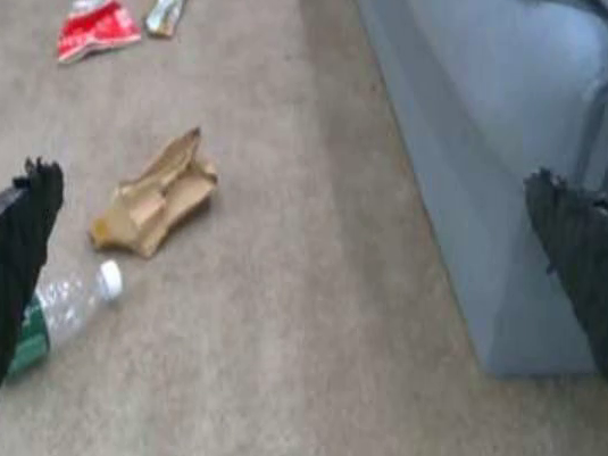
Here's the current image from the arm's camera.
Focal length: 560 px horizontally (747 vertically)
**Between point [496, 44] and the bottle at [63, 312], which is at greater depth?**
The bottle at [63, 312].

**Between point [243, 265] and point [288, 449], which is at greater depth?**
Point [243, 265].

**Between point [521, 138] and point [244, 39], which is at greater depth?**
Point [244, 39].

